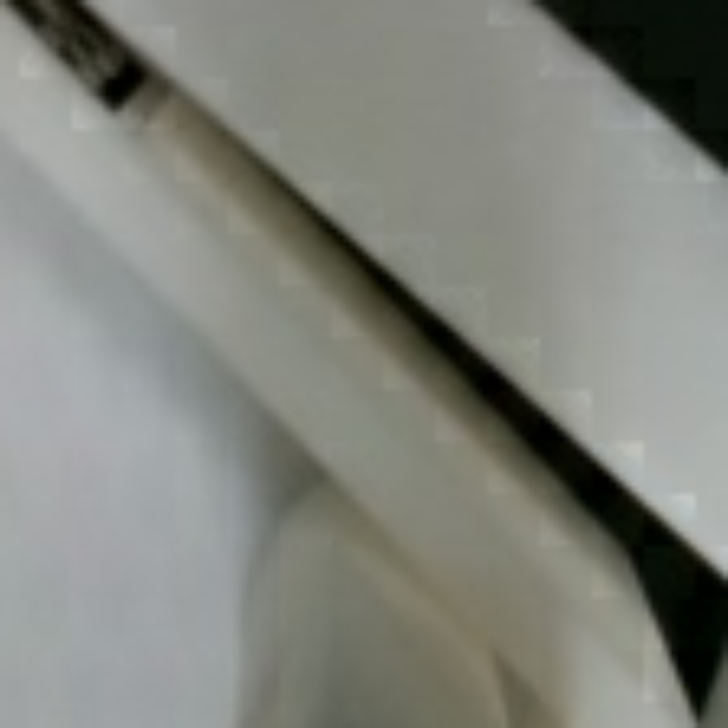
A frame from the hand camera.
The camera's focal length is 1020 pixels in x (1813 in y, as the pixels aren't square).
Q1. Let me know the depth of the surface at (48,458). (in inches)
A1. 5.3 in

Q2. Who's farther from the camera here, the surface at (243,55) or the surface at (237,516)?
A2. the surface at (237,516)

Q3. Please compare the surface at (646,373) and the surface at (22,536) and say which is nearer to the camera.
A3. the surface at (646,373)

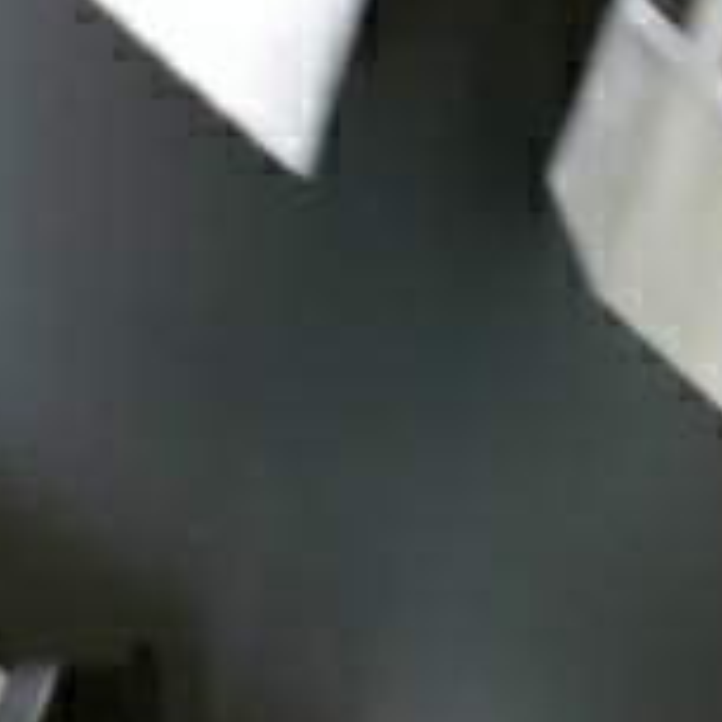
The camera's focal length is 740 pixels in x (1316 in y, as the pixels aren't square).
Q4. Let me know the depth of the surface at (327,313). (in inches)
A4. 5.1 in

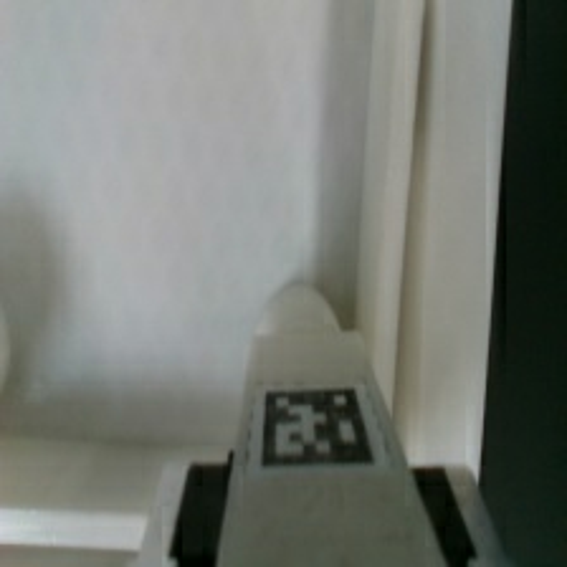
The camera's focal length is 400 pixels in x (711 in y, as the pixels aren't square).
Q5. Let me know the depth of the surface at (186,137). (in inches)
A5. 5.2 in

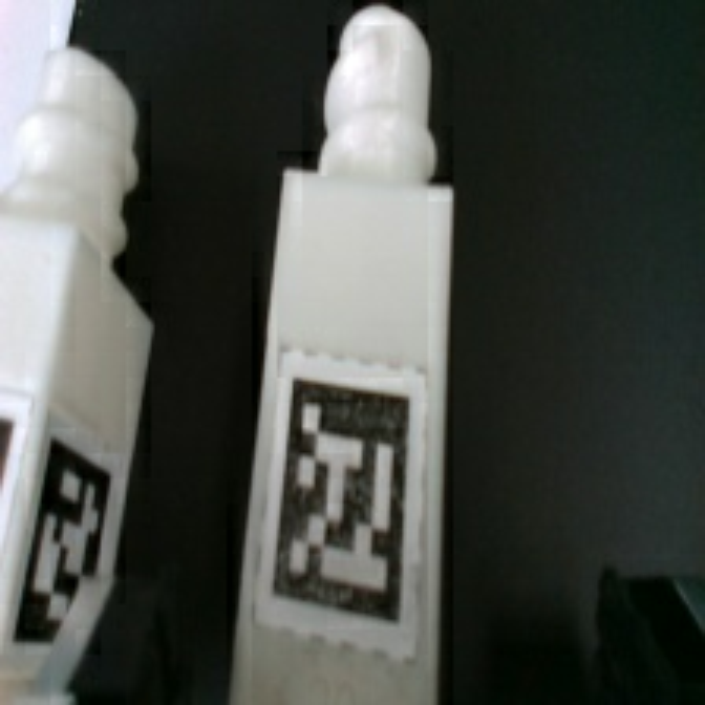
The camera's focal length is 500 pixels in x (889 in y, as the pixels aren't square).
Q6. Let me know the depth of the surface at (48,476). (in inches)
A6. 3.4 in

